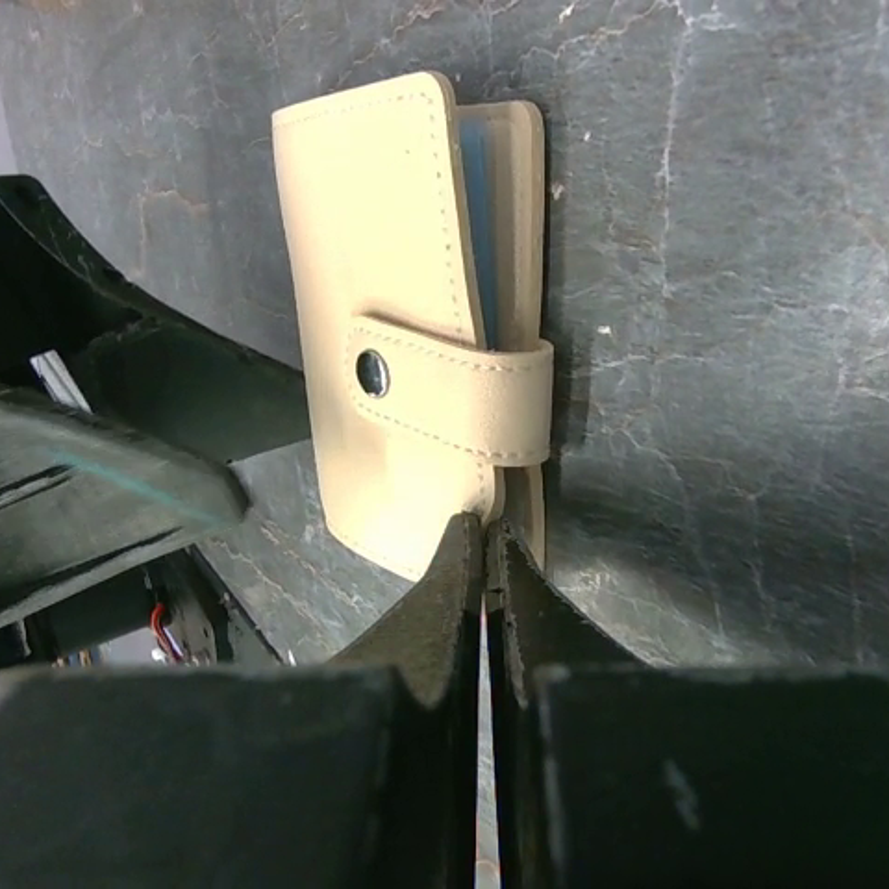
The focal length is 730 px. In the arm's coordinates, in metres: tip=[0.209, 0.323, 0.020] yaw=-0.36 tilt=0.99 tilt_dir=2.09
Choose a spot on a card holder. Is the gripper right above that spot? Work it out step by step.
Card holder: at (430, 421)
Where the gripper would land: (527, 516)
Offset right in the picture ≈ -0.004 m
Offset up in the picture ≈ 0.025 m
Picture right, in the arm's axes = (cos(yaw), sin(yaw)) = (cos(-0.36), sin(-0.36)) = (0.936, -0.352)
Picture up, in the arm's axes = (-sin(yaw), cos(yaw)) = (0.352, 0.936)
Move = offset right · picture right + offset up · picture up = -0.004 · (0.936, -0.352) + 0.025 · (0.352, 0.936) = (0.005, 0.025) m
Target = tip + move = (0.209, 0.323) + (0.005, 0.025) = (0.214, 0.348) m
Length of the move = √(0.005² + 0.025²) = 0.025 m
Lined up (within 0.02 m)? 0.025 ≥ 0.02, so no
